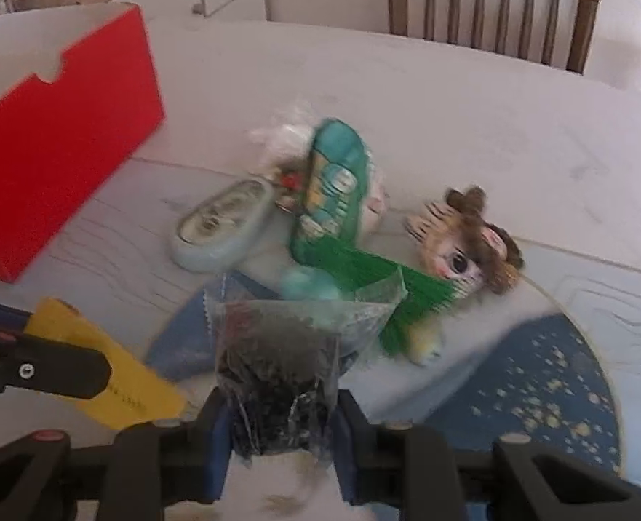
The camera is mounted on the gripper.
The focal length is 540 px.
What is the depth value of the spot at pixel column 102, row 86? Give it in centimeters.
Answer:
35.4 centimeters
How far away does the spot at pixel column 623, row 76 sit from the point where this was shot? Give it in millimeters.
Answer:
1064 millimeters
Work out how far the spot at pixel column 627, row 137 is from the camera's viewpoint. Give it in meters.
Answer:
0.419 meters
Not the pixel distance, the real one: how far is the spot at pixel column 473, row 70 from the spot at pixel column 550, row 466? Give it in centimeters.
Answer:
49.1 centimeters
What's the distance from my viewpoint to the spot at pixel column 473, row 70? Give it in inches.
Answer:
19.8 inches
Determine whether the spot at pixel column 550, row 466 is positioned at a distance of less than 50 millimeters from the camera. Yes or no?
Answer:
no
